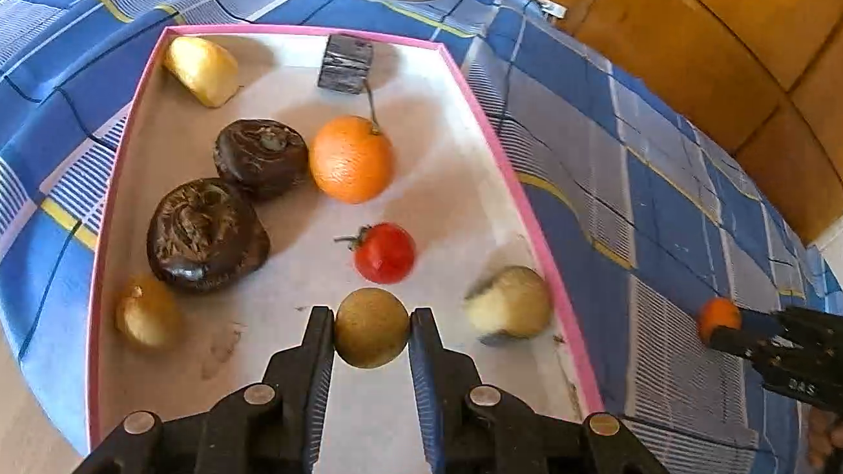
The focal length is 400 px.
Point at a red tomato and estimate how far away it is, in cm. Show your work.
Location: (385, 254)
Edge pixels: (355, 245), (415, 261)
Apparent size = sqrt((415 - 355)^2 + (261 - 245)^2) = 62 px
True size ≈ 2.6 cm
Depth = focal length * true size / apparent size = 400 * 2.6 / 62 = 16.8 cm
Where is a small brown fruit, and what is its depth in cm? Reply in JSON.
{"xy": [371, 328], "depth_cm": 10.9}
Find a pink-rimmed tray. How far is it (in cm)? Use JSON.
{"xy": [508, 178], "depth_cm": 19.8}
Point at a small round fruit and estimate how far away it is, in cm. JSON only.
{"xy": [148, 314], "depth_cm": 12.0}
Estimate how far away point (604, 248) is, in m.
0.236
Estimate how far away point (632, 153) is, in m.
0.326
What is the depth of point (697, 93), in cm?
44.0
